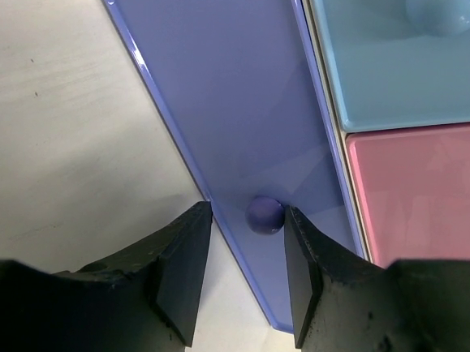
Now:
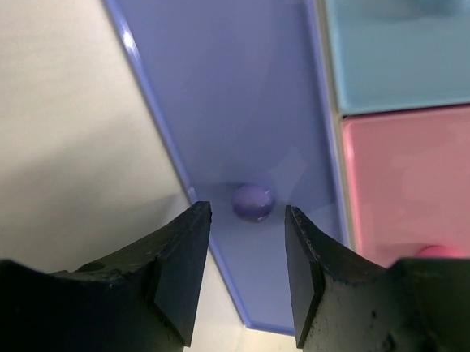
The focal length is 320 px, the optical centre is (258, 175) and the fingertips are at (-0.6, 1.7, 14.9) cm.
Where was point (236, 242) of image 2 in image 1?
[254, 246]
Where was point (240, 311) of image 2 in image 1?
[266, 312]
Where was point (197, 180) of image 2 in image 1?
[213, 187]
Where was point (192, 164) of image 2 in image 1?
[208, 172]
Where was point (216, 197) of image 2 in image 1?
[230, 204]
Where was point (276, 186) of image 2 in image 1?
[286, 194]
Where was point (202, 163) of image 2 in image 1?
[217, 171]
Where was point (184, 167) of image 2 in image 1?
[200, 174]
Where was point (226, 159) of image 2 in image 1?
[236, 166]
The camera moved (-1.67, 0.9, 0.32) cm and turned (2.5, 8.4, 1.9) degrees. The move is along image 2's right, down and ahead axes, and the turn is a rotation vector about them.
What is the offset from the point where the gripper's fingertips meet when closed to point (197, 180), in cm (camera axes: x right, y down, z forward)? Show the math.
Match in image 1: (213, 187)
Lens distortion: small
Without the rotation = (213, 187) rotated by (-2.5, -8.4, -1.9) degrees = (164, 204)
Disparity in x = 164 − 197 = -33 px
Pixels from centre = 164 − 258 = -94 px
Depth = (focal length × move right − pixels from centre × move ahead) / disparity = (320 × (-1.67) − (-94) × 0.32) / (-33) = (-534.4 − (-30.08)) / (-33) = -504.32 / (-33) = 15.3 cm
Right of the camera = (x − centre x) × depth / focal length = (197 − 258) × 15.3 / 320 = -2.9 cm
Down from the camera = (y − centre y) × depth / focal length = (180 − 175) × 15.3 / 320 = 0.2 cm
From the fingertips = (right, down, depth) − fingertips = (-2.9, 0.2, 15.3) − (-0.6, 1.7, 14.9) = (-2.3, -1.5, 0.4) cm
Would the fingertips close on that exact spot? maybe
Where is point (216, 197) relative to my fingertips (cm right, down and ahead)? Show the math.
Match in image 1: (230, 204)
Lens distortion: small
Without the rotation = (230, 204) rotated by (-2.5, -8.4, -1.9) degrees = (183, 221)
Disparity in x = 183 − 216 = -33 px
Pixels from centre = 183 − 258 = -75 px
Depth = (focal length × move right − pixels from centre × move ahead) / disparity = (320 × (-1.67) − (-75) × 0.32) / (-33) = (-534.4 − (-24)) / (-33) = -510.4 / (-33) = 15.5 cm
Right of the camera = (x − centre x) × depth / focal length = (216 − 258) × 15.5 / 320 = -2.0 cm
Down from the camera = (y − centre y) × depth / focal length = (197 − 175) × 15.5 / 320 = 1.1 cm
From the fingertips = (right, down, depth) − fingertips = (-2.0, 1.1, 15.5) − (-0.6, 1.7, 14.9) = (-1.4, -0.6, 0.6) cm
Would the fingertips close on that exact spot? maybe
